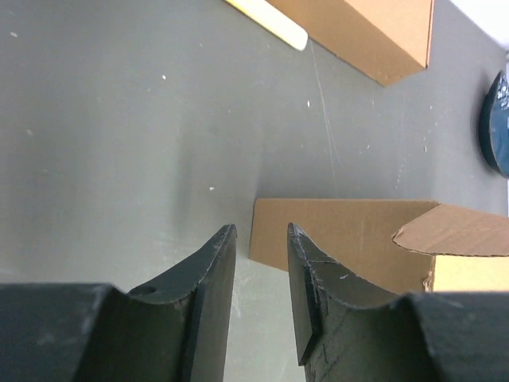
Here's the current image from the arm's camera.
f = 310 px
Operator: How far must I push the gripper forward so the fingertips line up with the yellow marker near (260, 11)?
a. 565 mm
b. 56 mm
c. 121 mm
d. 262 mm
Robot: d.
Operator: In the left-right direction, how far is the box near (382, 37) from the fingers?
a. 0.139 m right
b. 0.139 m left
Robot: a.
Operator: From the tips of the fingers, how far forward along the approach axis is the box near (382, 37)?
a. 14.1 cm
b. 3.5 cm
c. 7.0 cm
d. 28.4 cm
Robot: d.
